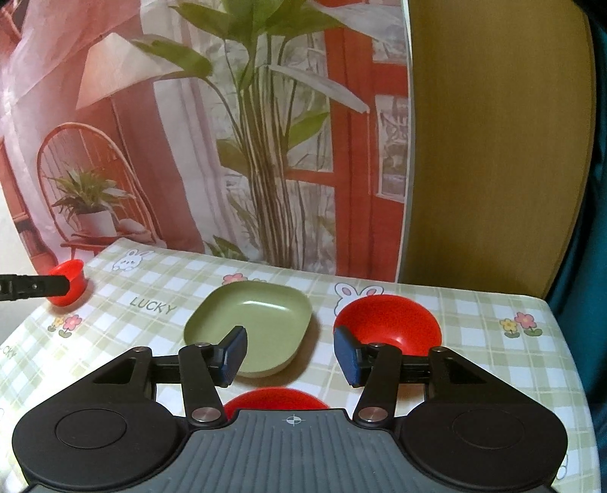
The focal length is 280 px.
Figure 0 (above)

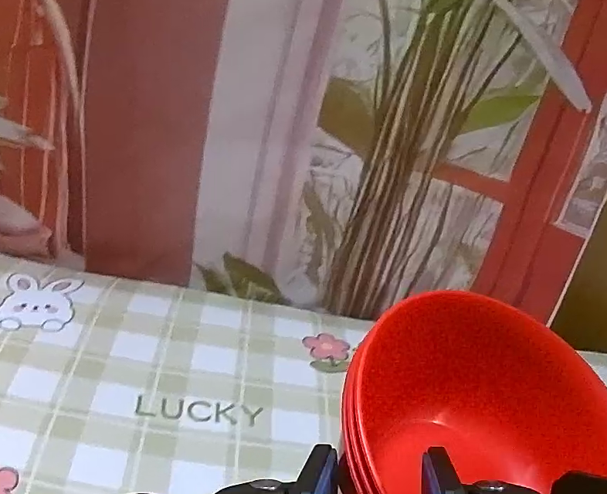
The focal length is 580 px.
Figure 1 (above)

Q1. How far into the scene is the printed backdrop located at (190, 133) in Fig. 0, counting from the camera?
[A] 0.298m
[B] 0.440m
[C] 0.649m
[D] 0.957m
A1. [B]

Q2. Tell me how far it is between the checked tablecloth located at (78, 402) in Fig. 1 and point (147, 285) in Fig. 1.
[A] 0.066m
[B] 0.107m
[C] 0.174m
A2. [C]

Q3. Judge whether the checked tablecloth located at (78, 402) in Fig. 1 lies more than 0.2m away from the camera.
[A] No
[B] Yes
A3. [B]

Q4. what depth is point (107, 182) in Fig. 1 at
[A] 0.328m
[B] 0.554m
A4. [B]

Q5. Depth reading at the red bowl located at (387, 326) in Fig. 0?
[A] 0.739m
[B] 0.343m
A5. [B]

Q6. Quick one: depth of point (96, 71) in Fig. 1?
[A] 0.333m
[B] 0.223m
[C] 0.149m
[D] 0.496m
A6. [D]

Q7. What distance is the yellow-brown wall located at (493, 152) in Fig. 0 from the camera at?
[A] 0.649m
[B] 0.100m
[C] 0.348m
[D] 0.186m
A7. [C]

